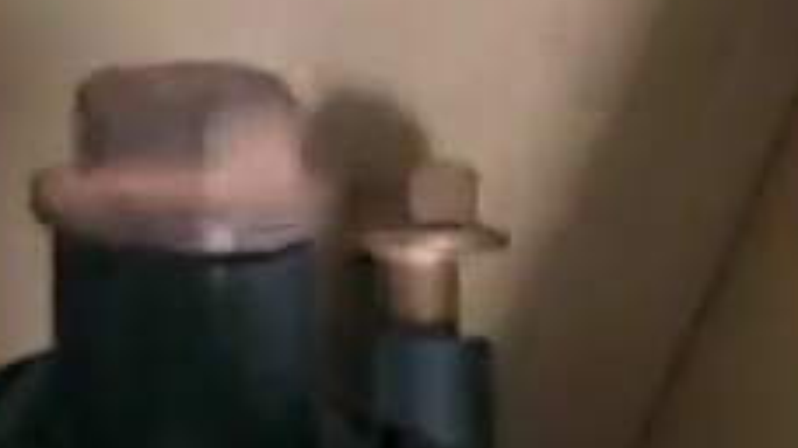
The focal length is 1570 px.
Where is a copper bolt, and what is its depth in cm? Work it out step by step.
Location: (421, 253)
Edge pixels: (388, 306), (477, 194)
Size in the image = sqrt((477 - 388)^2 + (306 - 194)^2) = 143 px
Physical size ≈ 1.7 cm
Distance = focal length * physical size / size in the image = 1570 * 1.7 / 143 = 18.7 cm
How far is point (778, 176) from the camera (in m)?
0.204
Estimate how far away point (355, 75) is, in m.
0.201
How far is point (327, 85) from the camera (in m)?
0.200
